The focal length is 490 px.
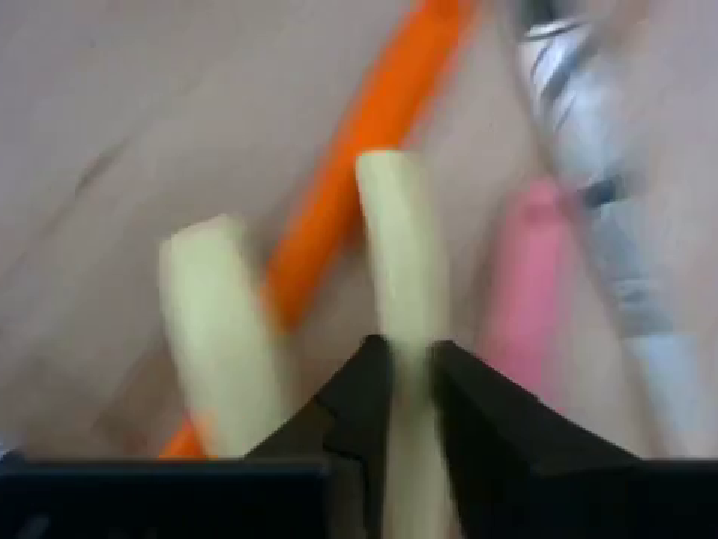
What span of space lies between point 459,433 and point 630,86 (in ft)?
0.378

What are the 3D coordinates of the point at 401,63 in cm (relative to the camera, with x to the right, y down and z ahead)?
(1.1, -5.2, 12.2)

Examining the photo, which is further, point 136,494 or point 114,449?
point 114,449

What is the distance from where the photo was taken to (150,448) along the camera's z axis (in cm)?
11.0

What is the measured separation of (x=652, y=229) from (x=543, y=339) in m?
0.048

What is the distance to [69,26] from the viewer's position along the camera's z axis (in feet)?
0.369

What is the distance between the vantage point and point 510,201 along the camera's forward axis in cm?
12.9

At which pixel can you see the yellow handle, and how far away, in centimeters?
(400, 324), 10.8 centimeters

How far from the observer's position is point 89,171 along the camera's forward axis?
0.365 feet

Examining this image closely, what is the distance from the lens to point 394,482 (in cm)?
10.3

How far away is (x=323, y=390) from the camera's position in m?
0.079

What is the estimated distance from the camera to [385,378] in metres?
0.084

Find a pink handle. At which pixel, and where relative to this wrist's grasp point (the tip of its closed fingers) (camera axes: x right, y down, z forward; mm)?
(534, 285), offset (33, -16, 13)

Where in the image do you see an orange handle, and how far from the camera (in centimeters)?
(383, 105), 11.8 centimeters

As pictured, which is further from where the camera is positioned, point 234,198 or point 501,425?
point 234,198

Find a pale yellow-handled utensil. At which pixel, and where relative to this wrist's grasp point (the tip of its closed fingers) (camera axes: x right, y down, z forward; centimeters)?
(397, 238), offset (-0.3, -2.7, 0.2)

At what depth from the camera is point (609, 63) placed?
0.449 ft

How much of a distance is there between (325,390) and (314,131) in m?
0.069

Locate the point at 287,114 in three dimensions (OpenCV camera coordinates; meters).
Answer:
(-0.017, -0.038, 0.120)

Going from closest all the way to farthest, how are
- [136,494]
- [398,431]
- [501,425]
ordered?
[136,494], [501,425], [398,431]

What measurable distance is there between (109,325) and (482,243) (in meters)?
0.092
